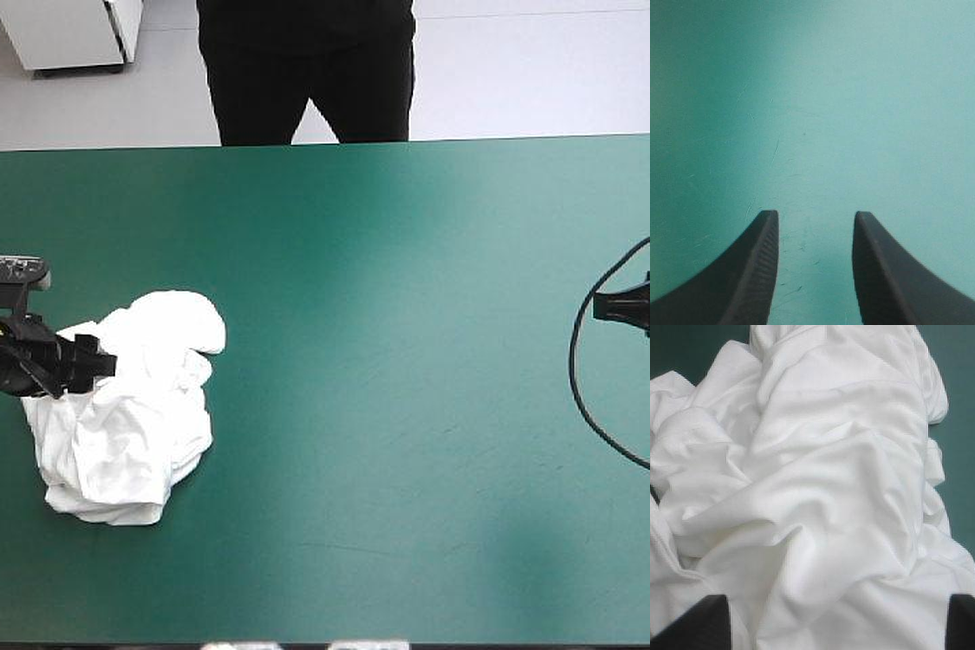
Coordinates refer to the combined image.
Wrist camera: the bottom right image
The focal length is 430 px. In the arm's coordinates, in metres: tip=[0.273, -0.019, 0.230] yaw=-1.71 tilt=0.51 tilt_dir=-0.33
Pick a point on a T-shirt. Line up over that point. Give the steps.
T-shirt: at (815, 498)
Going straight down, the gripper lands at: (822, 600)
Offset right in the image ~ -0.002 m
Offset up in the image ~ 0.052 m
Image right, in the arm's axes = (cos(yaw), sin(yaw)) = (cos(-1.71), sin(-1.71)) = (-0.139, -0.990)
Image up, in the arm's axes = (-sin(yaw), cos(yaw)) = (0.990, -0.139)
Move = offset right * image right + offset up * image up = -0.002 * (-0.139, -0.990) + 0.052 * (0.990, -0.139) = (0.052, -0.005) m
New position = tip + move = (0.273, -0.019) + (0.052, -0.005) = (0.325, -0.024) m
Length of the move = sqrt(0.052**2 + (-0.005)**2) = 0.052 m
Already lined up (within 0.02 m)? 0.052 >= 0.02, so no
